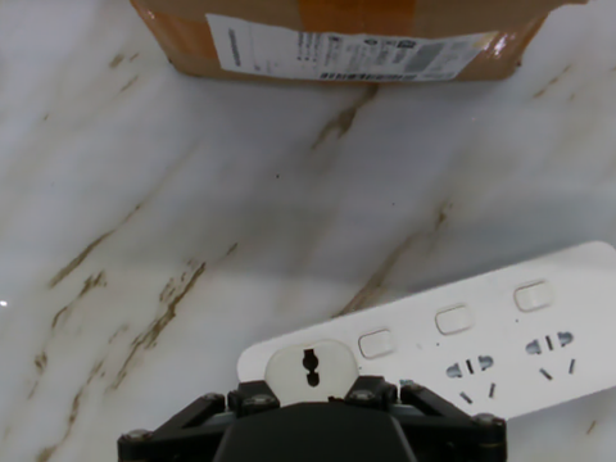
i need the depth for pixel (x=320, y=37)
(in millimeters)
257

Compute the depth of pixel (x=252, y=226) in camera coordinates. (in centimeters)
34.2

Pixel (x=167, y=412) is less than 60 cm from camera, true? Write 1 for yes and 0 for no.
1

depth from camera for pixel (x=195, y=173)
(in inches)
13.7

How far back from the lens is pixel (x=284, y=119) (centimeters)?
34.9

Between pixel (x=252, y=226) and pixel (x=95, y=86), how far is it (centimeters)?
13.0

